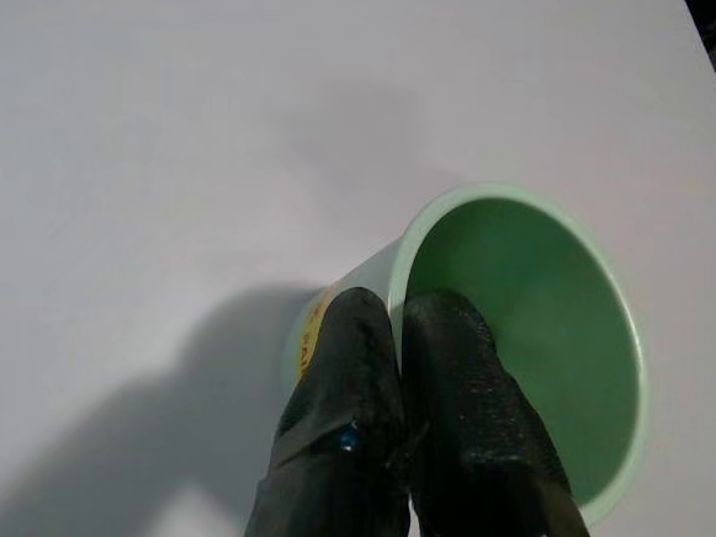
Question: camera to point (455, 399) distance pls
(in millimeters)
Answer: Around 65 millimeters.

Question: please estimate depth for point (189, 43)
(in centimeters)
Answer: I'd say 19.3 centimeters.

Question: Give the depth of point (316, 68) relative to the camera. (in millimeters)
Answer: About 217 millimeters.

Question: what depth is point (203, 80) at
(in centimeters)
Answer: That's 19.1 centimeters.

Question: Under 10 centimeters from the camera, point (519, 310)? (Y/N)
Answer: N

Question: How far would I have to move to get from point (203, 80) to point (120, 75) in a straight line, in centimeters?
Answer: They're about 2.9 centimeters apart.

